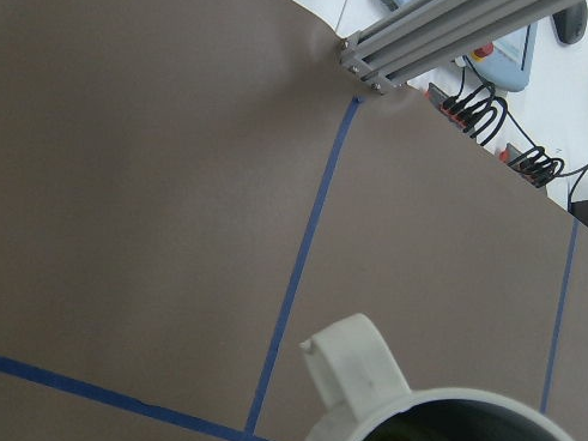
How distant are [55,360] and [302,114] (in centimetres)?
30.9

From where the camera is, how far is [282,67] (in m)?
0.535

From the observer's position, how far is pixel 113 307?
417 mm

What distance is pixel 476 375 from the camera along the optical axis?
0.630 meters

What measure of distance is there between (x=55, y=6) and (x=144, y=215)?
0.564ft

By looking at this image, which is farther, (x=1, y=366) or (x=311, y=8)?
(x=311, y=8)

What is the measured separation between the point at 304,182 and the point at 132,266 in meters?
0.185

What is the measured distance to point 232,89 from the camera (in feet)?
1.646

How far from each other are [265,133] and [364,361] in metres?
0.349

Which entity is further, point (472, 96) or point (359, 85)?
point (472, 96)

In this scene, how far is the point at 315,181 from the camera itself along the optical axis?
0.539m

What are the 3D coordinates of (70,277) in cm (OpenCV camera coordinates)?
(-16.4, 4.2, 40.3)

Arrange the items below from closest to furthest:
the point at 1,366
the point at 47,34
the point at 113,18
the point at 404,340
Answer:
the point at 1,366
the point at 47,34
the point at 113,18
the point at 404,340

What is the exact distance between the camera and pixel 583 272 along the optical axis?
0.775 meters

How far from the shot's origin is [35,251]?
0.393m

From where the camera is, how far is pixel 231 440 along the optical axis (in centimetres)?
45.6

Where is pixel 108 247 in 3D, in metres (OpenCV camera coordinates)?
(-0.142, 0.021, 0.422)

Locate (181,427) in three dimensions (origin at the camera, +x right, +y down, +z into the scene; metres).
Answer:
(-0.089, 0.164, 0.434)

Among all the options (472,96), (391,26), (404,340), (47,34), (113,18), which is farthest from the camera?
(472,96)

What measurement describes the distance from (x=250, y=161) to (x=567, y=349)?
508mm

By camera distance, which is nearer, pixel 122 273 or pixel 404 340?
pixel 122 273

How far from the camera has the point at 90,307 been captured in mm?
408

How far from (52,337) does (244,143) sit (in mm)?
229
